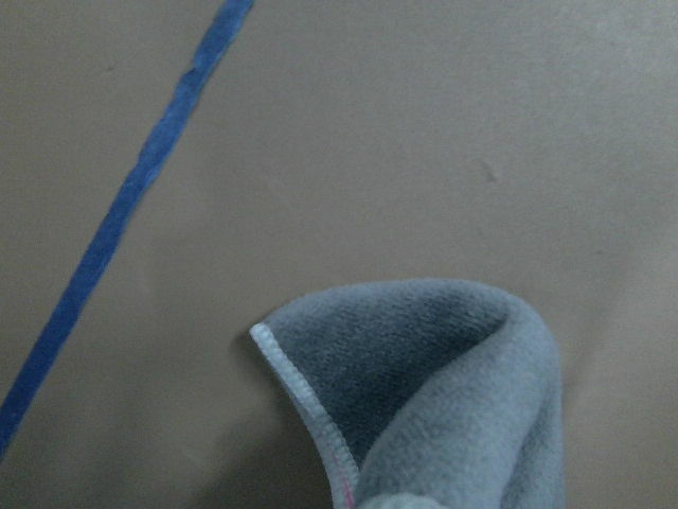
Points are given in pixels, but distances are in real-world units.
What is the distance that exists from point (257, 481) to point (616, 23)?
211mm

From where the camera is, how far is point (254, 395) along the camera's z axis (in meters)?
0.187

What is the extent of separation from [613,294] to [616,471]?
69 millimetres

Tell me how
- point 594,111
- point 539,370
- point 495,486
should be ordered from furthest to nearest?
point 594,111 → point 539,370 → point 495,486

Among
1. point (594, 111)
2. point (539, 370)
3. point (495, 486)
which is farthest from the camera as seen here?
point (594, 111)

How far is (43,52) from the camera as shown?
173 millimetres

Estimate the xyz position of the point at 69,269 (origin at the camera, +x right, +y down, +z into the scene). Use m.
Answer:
(-0.101, 0.006, 0.183)

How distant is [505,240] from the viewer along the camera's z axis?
176 millimetres

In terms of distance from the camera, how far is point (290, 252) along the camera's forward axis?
0.179 metres

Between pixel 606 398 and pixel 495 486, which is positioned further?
pixel 606 398

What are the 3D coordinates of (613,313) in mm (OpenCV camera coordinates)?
(100, 22, 178)

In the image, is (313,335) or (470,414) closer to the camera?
(470,414)

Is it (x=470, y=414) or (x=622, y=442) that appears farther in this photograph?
(x=622, y=442)

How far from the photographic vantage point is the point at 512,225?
0.176 m

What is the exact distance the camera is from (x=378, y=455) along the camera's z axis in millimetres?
105

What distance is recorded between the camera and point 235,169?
0.176 meters

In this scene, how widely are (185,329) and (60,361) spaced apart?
5.1cm

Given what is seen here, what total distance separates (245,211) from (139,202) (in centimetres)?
3.9

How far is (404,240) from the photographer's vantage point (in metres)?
0.177

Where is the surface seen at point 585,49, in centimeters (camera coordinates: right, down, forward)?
(8.4, -7.0, 16.7)

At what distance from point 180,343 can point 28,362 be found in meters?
0.060

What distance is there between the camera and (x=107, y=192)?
0.179m

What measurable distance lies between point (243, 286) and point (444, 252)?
75mm
